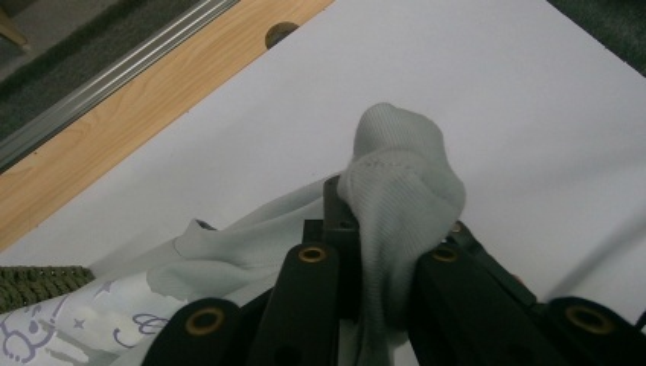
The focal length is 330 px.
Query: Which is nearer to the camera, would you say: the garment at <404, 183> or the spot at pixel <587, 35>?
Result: the garment at <404, 183>
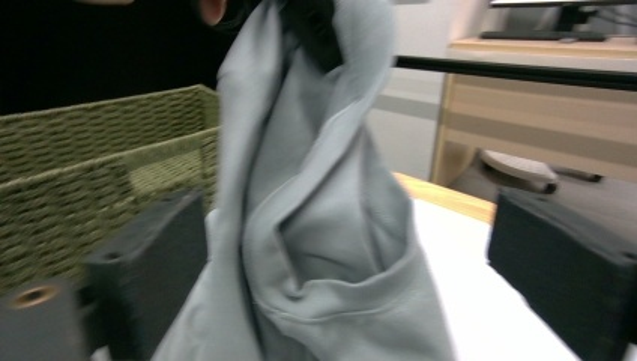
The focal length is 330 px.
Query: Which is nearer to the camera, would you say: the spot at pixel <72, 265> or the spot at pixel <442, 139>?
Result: the spot at pixel <72, 265>
